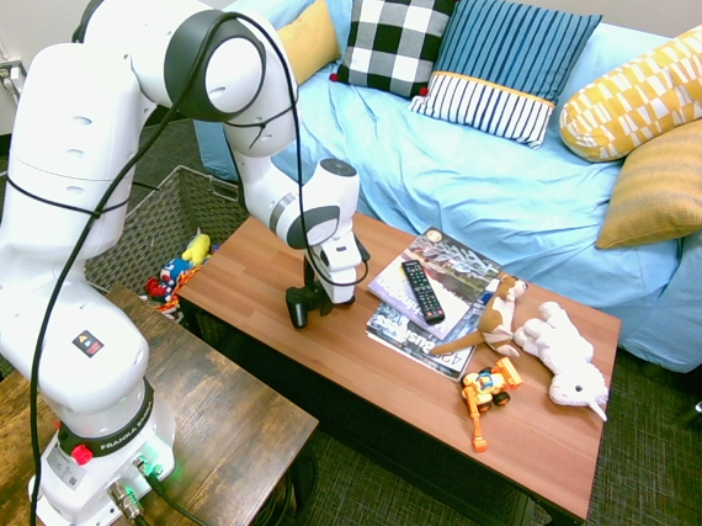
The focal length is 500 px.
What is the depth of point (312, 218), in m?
0.837
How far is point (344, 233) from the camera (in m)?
0.946
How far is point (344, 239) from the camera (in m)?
0.956
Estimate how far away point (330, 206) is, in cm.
86.3
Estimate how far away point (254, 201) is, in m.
0.888
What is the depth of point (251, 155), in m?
0.692
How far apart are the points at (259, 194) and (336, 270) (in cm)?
20.6
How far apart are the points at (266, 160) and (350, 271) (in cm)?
34.3
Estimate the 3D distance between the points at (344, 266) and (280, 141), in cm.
35.1
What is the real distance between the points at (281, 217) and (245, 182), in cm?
8.7
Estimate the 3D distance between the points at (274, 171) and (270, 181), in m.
0.021
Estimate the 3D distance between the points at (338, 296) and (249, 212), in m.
0.236
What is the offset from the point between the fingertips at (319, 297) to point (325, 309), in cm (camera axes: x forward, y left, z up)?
-4.9, -1.2, -2.0
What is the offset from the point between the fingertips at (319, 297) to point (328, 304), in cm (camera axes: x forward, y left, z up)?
-6.3, -1.7, -0.7
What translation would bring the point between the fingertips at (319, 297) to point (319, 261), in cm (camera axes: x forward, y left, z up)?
-9.1, 0.2, 8.5
